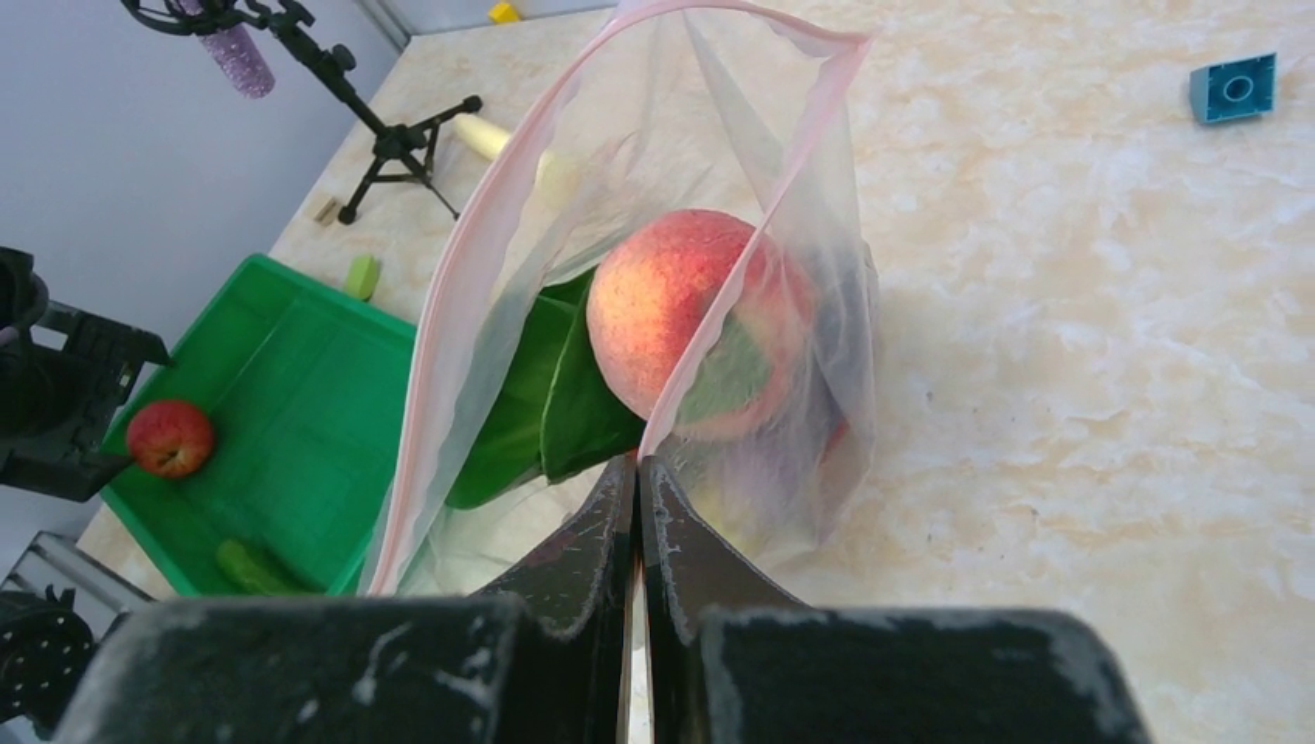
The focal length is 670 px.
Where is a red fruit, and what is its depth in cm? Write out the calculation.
Pixel: (171, 433)
Edge pixels: (169, 400), (169, 478)
Size in pixels = 478 - 400 = 78 px
Physical size ~ 7.0 cm
Distance = focal length * physical size / size in pixels = 670 * 7.0 / 78 = 60.1 cm
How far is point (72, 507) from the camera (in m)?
0.690
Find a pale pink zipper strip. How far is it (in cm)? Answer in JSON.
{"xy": [399, 538], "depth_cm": 16.6}
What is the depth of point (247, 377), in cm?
65.8
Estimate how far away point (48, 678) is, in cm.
41.4
